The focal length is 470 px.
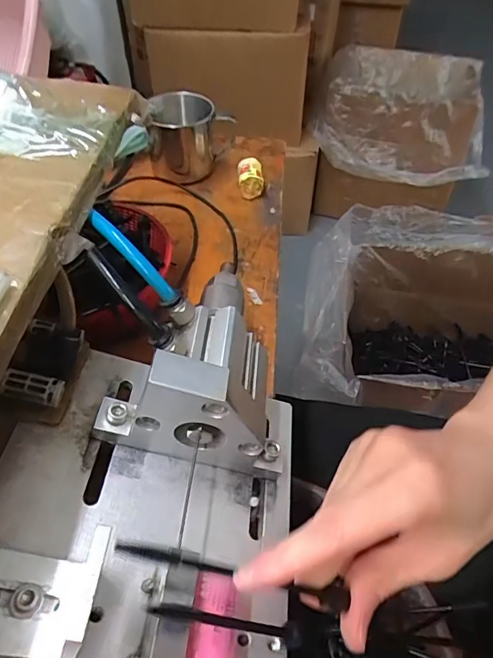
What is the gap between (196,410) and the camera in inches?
8.90

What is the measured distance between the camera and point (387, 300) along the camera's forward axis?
1.015 metres

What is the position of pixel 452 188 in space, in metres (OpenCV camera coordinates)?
(0.655, -0.447, 1.484)

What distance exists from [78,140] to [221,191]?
246 mm

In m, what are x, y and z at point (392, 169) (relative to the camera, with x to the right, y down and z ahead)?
(0.442, -0.483, 1.412)

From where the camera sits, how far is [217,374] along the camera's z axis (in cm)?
22.8

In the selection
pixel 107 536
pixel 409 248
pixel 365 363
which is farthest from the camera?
pixel 365 363

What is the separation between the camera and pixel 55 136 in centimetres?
27.0

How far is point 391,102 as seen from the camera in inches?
51.26

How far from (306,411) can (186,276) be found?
8.72 inches

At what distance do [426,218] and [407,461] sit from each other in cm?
84.4

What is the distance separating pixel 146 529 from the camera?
0.773 ft

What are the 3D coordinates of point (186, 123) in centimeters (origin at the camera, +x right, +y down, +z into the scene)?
(-6.3, -21.5, 48.9)

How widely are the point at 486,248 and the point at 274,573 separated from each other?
0.846 metres

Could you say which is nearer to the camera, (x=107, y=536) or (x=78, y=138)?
(x=107, y=536)

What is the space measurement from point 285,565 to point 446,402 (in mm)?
552

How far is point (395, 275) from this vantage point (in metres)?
0.947

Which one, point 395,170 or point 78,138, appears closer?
point 78,138

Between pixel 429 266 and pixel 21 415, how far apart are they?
0.832 meters

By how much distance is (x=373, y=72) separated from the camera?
1546mm

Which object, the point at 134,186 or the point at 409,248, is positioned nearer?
the point at 134,186

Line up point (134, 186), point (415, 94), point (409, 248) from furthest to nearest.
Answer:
point (415, 94) > point (409, 248) > point (134, 186)

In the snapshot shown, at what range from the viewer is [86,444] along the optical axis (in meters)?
0.252
